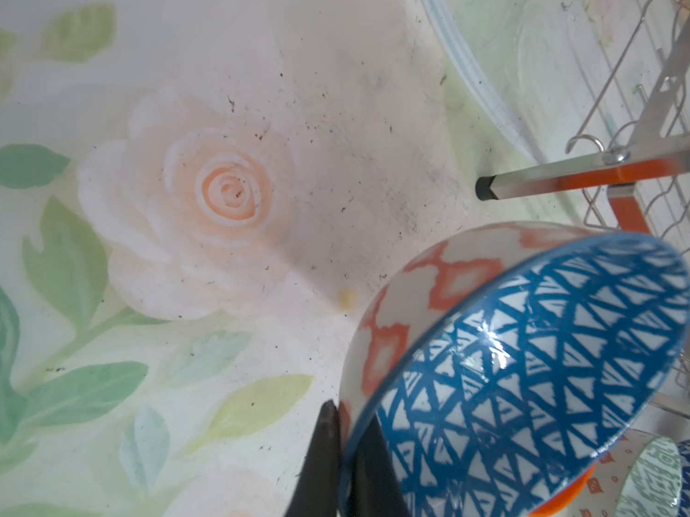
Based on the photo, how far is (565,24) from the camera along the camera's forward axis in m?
0.246

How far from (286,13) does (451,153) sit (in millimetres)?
125

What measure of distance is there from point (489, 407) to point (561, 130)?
9.06 inches

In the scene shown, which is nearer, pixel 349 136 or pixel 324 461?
pixel 324 461

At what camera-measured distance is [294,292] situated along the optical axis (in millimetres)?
170

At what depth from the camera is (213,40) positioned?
0.461 ft

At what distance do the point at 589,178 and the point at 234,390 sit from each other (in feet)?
0.681

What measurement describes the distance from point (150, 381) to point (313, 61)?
6.55 inches

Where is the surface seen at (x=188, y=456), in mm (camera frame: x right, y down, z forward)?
(-75, 89, 156)

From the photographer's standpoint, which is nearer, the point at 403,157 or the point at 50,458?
the point at 50,458

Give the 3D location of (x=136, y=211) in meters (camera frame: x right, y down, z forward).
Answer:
(-0.090, -0.019, 0.135)

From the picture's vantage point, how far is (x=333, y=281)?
17.9 cm

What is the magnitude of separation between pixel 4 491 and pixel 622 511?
45.8 centimetres

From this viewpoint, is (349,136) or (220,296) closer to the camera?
(220,296)

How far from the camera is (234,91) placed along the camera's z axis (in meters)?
0.147

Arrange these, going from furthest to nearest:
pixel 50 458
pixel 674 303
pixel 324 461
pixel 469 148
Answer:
pixel 469 148 > pixel 50 458 > pixel 674 303 > pixel 324 461

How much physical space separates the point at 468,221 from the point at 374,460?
0.182m

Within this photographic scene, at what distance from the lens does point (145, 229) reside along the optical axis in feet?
0.451

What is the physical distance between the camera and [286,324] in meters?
0.170

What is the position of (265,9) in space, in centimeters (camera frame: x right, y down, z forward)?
(-3.9, -11.5, 14.8)

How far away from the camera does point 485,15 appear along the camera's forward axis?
0.209 m

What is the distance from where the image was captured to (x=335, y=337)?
0.602ft

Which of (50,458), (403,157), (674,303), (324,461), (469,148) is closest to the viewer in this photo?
(324,461)
